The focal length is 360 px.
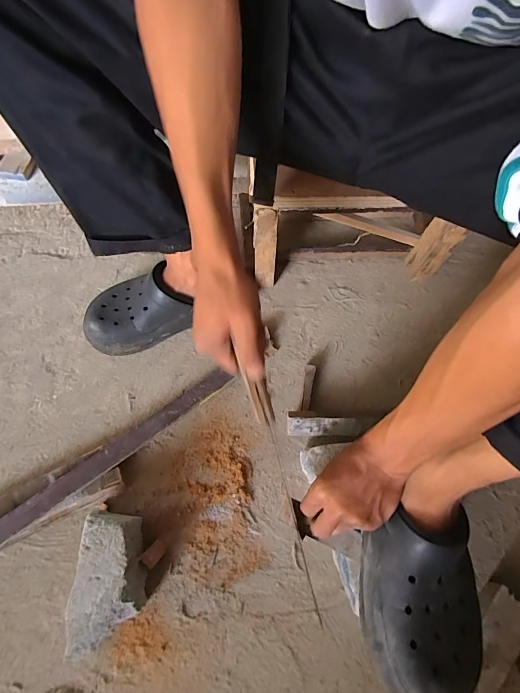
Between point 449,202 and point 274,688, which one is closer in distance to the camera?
point 449,202

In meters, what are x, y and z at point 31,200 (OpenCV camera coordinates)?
(-0.456, -0.291, 0.717)

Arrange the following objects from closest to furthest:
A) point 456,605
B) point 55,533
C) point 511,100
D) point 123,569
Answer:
point 511,100, point 456,605, point 123,569, point 55,533

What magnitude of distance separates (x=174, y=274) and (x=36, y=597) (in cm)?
47.3

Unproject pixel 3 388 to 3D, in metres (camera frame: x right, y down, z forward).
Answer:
(-0.413, 0.067, 0.580)

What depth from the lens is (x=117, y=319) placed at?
553 millimetres

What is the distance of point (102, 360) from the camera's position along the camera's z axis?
60.0 cm

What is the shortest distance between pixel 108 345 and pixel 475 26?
1.753ft

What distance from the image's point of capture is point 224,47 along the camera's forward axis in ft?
0.919

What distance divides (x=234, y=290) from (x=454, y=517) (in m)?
0.313

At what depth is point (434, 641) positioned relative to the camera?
0.336 meters

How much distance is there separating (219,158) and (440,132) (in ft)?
0.660

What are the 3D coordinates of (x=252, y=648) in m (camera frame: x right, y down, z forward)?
(-0.009, 0.389, 0.463)

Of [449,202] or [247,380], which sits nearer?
[247,380]

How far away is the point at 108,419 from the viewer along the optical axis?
1.851 feet

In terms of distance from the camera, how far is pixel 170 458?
549 mm

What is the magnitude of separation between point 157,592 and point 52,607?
13.8 cm

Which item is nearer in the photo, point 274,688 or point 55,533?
point 274,688

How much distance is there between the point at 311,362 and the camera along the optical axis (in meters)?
0.599

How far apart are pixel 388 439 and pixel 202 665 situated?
0.392 meters

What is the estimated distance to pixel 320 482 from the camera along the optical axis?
14.53 inches

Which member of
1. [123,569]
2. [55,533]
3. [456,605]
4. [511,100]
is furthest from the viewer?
[55,533]

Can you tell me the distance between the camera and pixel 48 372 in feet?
1.938
